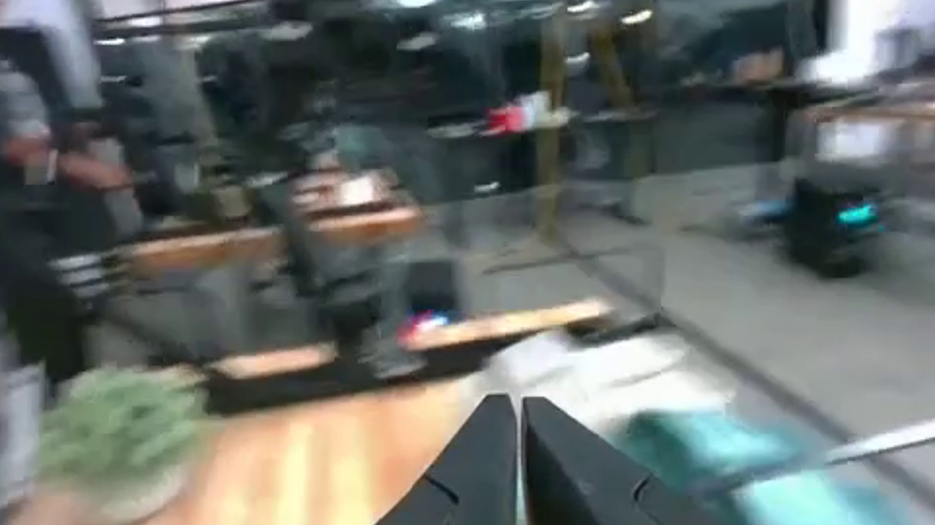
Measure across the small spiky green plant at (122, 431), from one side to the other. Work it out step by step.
Physical span ≈ 10.6 cm
Edge pixels: (119, 484), (126, 369)
Span in pixels = √((126 − 119)² + (484 − 369)²) = 115 px
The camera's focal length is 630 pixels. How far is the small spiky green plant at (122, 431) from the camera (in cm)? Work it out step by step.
Depth = focal length × physical span / span in pixels = 630 × 10.6 / 115 = 58.1 cm
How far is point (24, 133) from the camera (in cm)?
170.6
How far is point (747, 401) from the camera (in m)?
2.24
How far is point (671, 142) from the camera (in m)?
4.98
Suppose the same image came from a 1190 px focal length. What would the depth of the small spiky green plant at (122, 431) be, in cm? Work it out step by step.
Depth = focal length × physical span / span in pixels = 1190 × 10.6 / 115 = 109.7 cm
